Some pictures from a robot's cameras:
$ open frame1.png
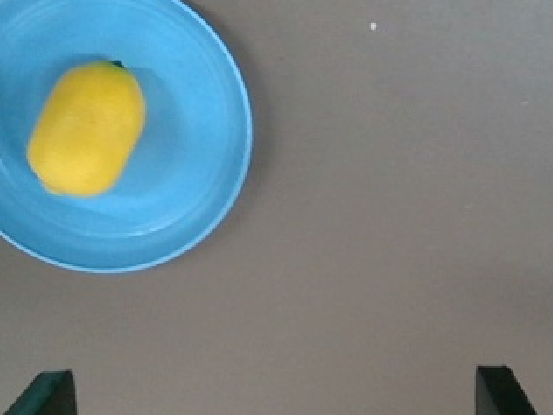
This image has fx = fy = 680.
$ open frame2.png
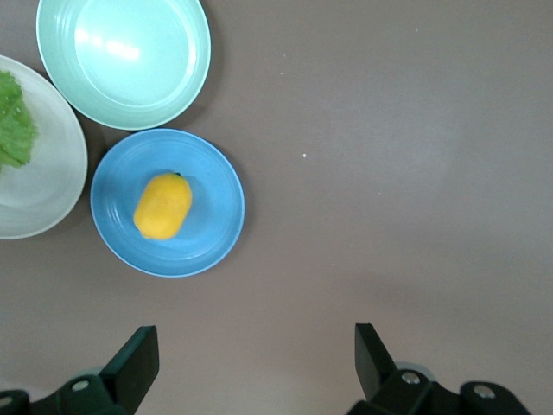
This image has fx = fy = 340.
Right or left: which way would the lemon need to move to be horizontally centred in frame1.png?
right
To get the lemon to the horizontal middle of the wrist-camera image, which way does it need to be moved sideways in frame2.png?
right
